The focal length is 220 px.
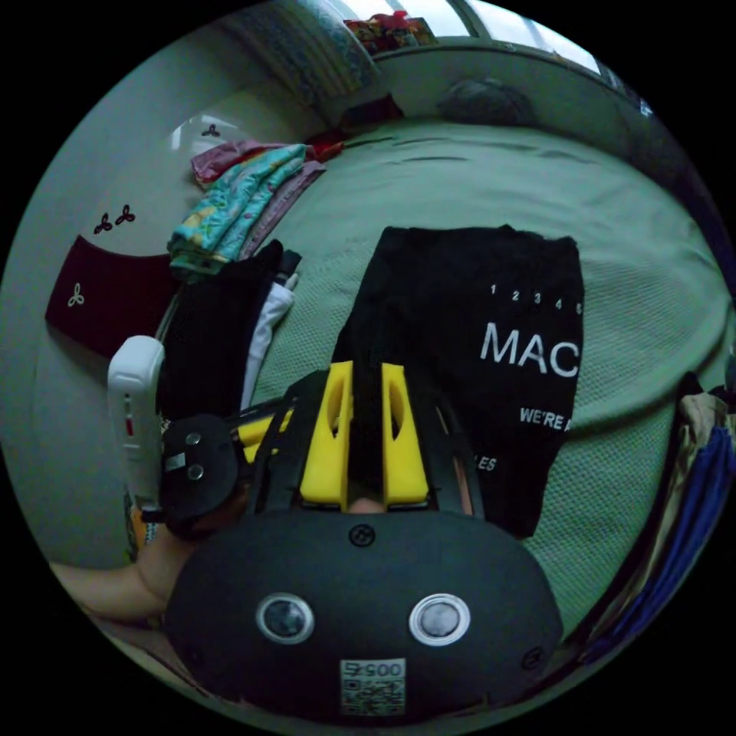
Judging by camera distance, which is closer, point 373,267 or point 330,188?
point 373,267

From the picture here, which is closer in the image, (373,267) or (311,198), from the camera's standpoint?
(373,267)

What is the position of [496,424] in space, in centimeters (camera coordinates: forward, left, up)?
(17.6, -11.8, -4.6)

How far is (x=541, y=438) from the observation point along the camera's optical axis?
155mm

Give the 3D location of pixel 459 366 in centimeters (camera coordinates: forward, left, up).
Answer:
(20.1, -8.9, 0.8)

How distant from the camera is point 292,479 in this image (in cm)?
6.3

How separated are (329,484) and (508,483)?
188 mm

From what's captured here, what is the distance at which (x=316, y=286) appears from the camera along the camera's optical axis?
0.321 meters

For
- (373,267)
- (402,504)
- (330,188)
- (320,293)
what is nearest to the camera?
(402,504)

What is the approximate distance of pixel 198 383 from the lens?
30.3cm

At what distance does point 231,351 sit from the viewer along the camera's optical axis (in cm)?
29.7

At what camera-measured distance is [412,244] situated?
0.824 ft

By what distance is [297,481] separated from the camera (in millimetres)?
63

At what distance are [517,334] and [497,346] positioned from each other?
0.025 m

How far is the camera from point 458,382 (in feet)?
0.651

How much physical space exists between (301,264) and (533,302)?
380mm

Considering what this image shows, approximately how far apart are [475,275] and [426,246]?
79mm

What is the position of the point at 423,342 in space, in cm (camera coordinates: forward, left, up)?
(21.9, -5.7, 3.4)

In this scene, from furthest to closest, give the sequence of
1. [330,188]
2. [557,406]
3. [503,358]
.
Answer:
1. [330,188]
2. [503,358]
3. [557,406]

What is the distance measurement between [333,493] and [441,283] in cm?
23.6

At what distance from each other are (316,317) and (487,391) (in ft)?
0.784

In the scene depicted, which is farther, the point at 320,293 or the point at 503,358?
the point at 320,293

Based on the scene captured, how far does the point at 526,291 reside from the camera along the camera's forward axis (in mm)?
187
